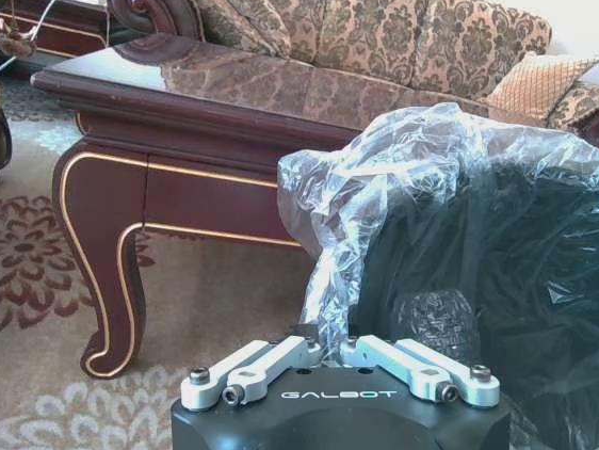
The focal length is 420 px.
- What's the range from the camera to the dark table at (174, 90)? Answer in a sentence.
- I'd say 0.503 meters.
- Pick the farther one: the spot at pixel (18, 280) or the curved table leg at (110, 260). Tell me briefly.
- The spot at pixel (18, 280), I'd say.
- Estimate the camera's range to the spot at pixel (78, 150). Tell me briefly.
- 0.526 meters, roughly.
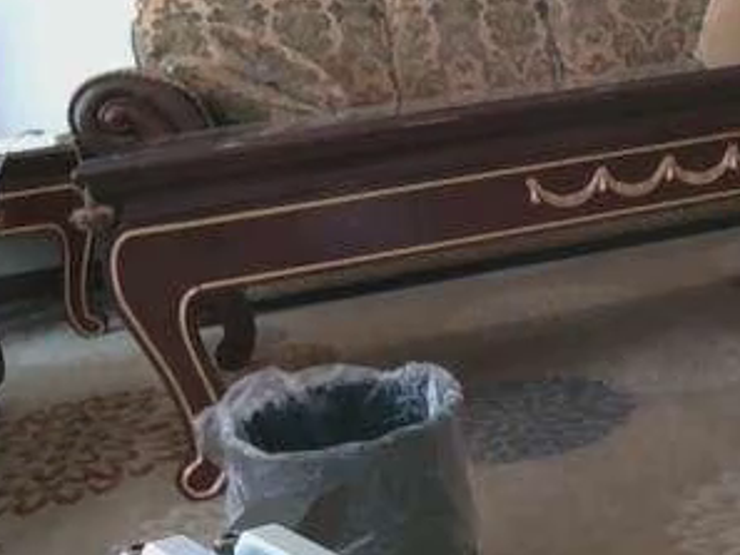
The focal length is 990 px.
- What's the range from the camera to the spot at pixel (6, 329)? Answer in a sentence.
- I'd say 2.864 meters.
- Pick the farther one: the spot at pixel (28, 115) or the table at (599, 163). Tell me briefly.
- The spot at pixel (28, 115), I'd say.
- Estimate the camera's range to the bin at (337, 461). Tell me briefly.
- 0.813 meters, roughly.
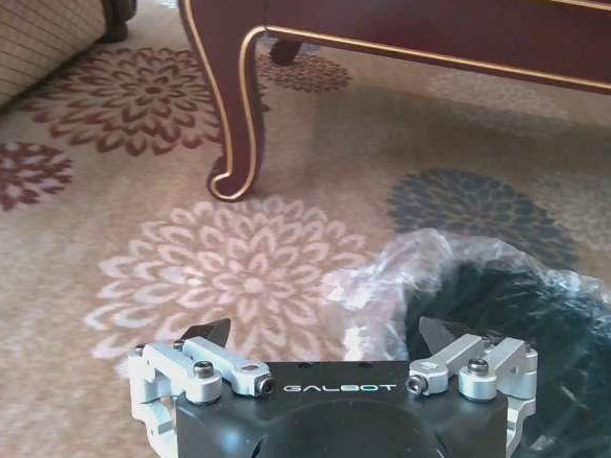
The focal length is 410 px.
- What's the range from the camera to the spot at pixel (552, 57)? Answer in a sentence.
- I'd say 0.525 meters.
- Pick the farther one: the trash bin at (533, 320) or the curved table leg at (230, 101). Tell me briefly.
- The curved table leg, I'd say.
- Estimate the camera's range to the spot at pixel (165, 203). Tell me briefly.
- 0.703 meters, roughly.
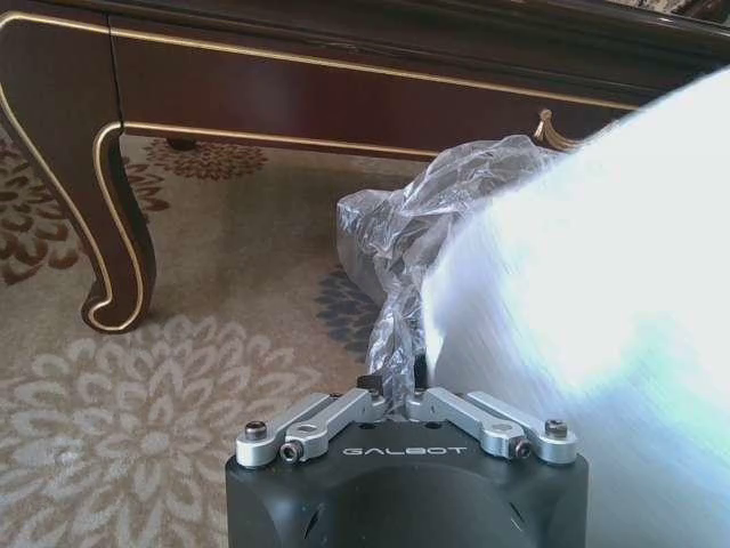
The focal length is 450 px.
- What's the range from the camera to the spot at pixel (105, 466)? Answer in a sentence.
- I'd say 0.481 meters.
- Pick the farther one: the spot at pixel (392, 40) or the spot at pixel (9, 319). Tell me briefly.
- The spot at pixel (9, 319), I'd say.
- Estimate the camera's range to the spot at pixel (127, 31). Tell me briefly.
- 0.413 meters, roughly.
